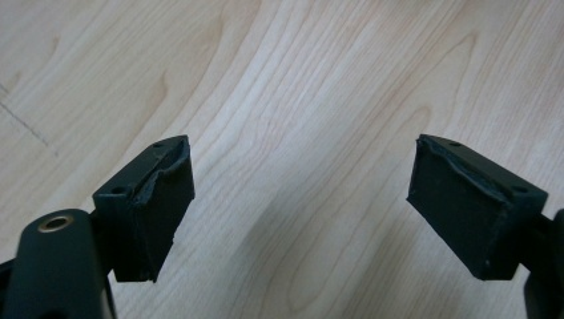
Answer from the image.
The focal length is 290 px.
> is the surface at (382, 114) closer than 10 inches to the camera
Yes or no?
yes
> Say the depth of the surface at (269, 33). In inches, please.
about 6.4 inches
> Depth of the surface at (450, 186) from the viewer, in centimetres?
about 8.0 centimetres
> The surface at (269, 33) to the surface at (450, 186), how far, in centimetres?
about 12.7 centimetres
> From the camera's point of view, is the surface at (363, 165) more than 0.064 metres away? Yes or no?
yes
